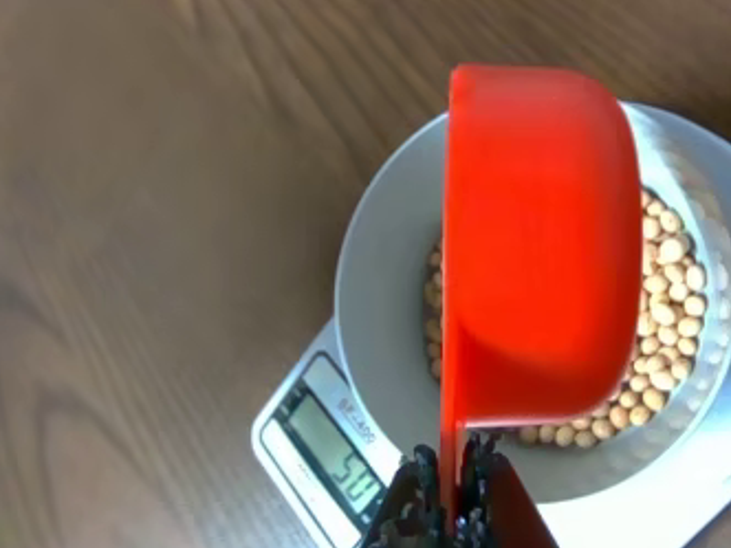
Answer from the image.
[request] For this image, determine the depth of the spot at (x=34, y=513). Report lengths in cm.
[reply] I'd estimate 41.5 cm.
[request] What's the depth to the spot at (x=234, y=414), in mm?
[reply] 351 mm.
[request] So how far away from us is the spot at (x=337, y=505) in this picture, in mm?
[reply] Looks like 296 mm.
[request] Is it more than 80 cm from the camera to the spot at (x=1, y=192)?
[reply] no
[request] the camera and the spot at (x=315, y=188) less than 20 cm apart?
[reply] no
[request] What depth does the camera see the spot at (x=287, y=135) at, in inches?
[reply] It's roughly 14.2 in from the lens.
